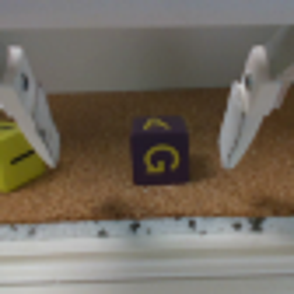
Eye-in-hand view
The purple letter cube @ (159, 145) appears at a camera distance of 0.221 metres.
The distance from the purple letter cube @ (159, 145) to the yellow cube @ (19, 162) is 0.089 metres.
